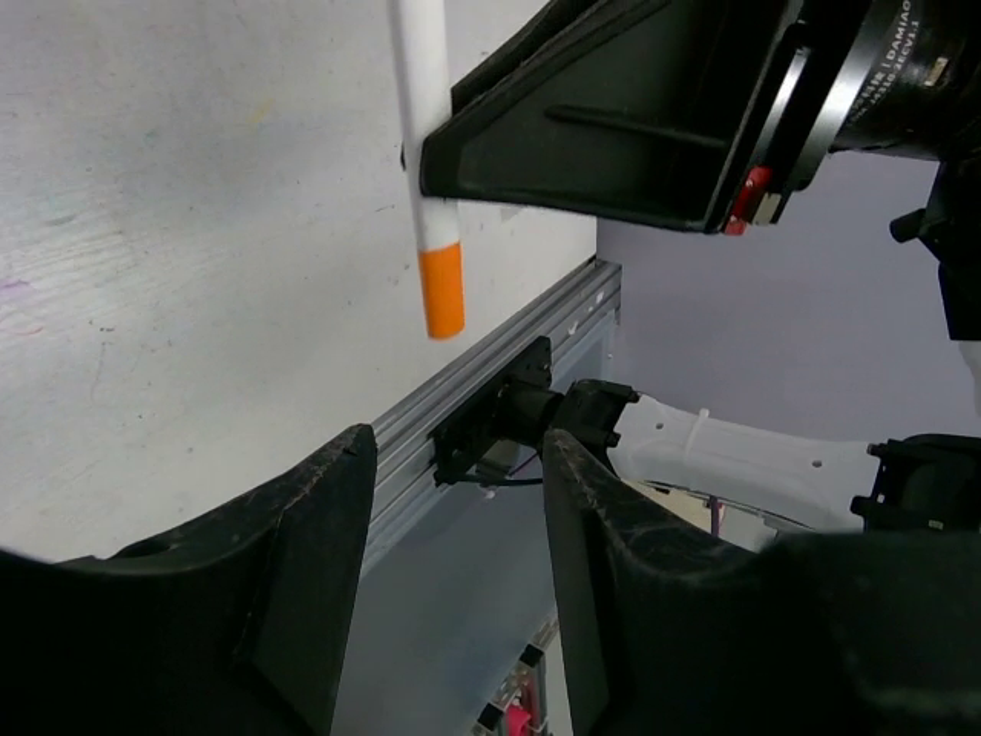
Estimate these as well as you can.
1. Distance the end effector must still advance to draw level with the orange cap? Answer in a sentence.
The gripper's remaining advance to be level with the orange cap is 0.045 meters.
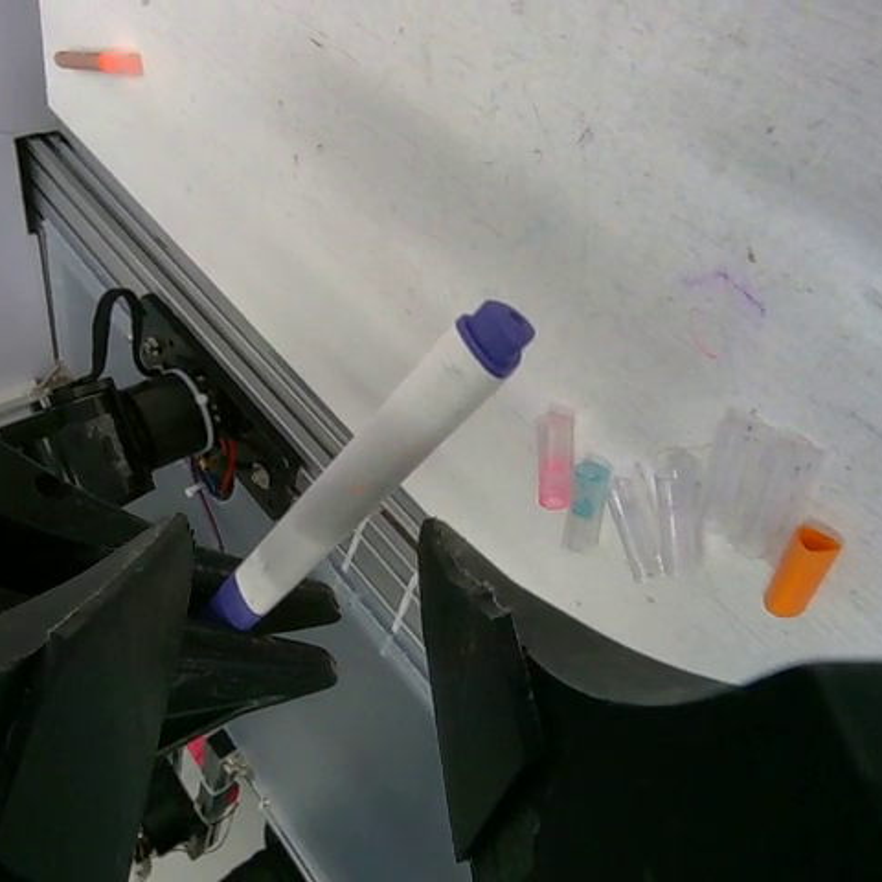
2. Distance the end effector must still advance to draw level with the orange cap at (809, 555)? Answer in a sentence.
The gripper's remaining advance to be level with the orange cap at (809, 555) is 0.034 meters.
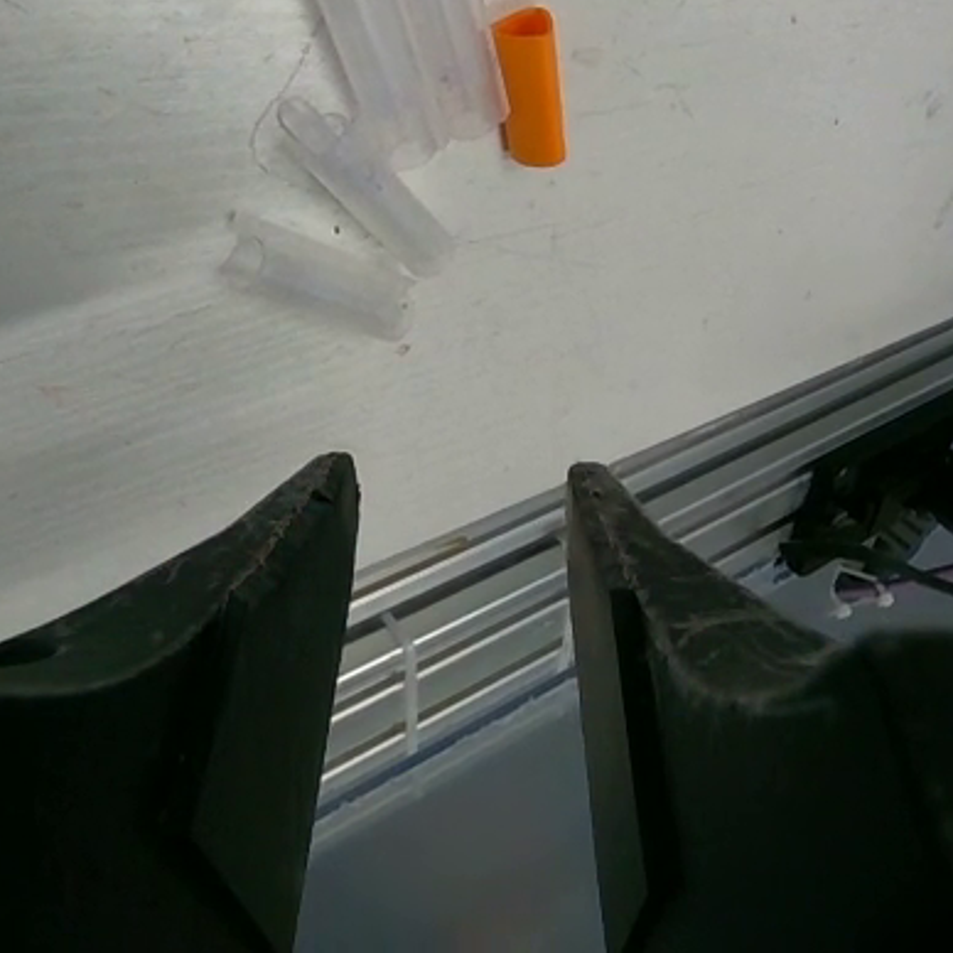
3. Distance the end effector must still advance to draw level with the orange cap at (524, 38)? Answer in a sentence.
The gripper's remaining advance to be level with the orange cap at (524, 38) is 0.082 meters.
